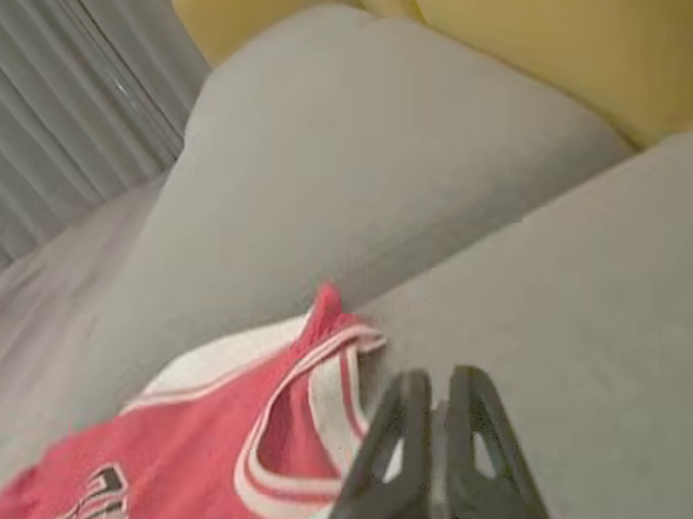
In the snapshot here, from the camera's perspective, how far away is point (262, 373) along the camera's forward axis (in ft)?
1.139

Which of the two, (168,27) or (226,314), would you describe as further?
(168,27)

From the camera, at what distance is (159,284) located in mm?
699

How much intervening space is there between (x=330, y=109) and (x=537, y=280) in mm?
655

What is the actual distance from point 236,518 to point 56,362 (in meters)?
1.902

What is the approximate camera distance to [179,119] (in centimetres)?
363.1

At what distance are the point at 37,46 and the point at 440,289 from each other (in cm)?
358.2

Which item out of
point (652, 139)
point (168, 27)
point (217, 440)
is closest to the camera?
point (217, 440)

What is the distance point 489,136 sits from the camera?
59.5 centimetres

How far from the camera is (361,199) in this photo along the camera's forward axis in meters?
0.607

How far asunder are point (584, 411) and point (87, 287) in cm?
247.7

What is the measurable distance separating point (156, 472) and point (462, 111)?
0.465 meters

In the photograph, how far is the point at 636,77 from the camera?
20.96 inches

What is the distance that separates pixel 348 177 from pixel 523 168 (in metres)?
0.175

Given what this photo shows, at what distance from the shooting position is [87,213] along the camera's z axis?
378.7 centimetres

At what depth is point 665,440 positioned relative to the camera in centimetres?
19.7

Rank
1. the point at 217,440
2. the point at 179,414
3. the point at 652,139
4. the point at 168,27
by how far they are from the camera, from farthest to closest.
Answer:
the point at 168,27, the point at 652,139, the point at 179,414, the point at 217,440

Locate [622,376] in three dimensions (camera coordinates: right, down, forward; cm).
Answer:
(9.5, 4.0, 22.9)

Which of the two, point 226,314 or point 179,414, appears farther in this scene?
point 226,314

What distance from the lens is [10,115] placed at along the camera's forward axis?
3.600 metres

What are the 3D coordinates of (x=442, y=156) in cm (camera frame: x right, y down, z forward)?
(8.1, -8.6, 59.7)

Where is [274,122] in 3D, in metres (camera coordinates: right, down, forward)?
(-0.097, -0.189, 1.025)

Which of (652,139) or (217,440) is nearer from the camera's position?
(217,440)
